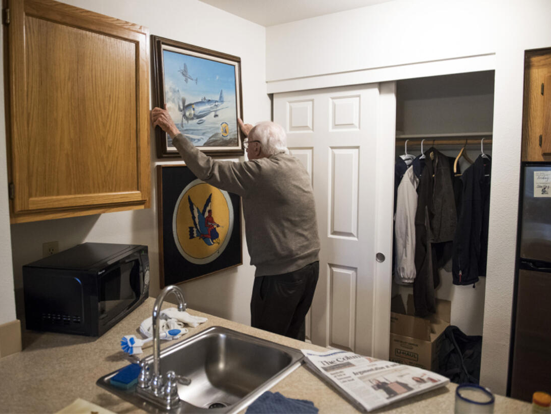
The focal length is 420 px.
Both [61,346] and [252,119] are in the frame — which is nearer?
[61,346]

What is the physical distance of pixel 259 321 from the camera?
7.63 ft

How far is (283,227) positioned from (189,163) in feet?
2.00

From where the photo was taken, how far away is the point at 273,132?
7.61ft

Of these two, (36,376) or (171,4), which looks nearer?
(36,376)

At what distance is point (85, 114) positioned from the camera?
153cm

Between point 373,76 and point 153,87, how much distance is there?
136cm

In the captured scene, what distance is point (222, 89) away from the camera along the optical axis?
268cm

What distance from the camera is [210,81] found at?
2.59m

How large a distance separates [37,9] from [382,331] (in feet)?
8.50

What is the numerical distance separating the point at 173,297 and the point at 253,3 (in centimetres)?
183

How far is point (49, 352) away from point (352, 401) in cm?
104

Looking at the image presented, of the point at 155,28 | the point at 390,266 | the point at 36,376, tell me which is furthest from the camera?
the point at 390,266

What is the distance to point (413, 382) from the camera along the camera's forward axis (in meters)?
1.23

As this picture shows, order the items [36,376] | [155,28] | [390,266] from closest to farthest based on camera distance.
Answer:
1. [36,376]
2. [155,28]
3. [390,266]

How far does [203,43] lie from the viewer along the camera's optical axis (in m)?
2.58

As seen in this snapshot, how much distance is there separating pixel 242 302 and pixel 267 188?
1.13 meters

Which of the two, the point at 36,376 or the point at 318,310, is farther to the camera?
the point at 318,310

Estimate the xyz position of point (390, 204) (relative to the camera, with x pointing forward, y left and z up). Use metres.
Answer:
(2.76, -0.75, 0.02)

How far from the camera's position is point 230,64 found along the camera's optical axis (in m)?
2.75

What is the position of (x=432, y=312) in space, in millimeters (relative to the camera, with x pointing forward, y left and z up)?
(3003, -1111, -747)

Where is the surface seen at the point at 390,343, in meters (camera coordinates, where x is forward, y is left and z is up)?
(2.97, -0.81, -0.96)

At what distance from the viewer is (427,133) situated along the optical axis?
128 inches
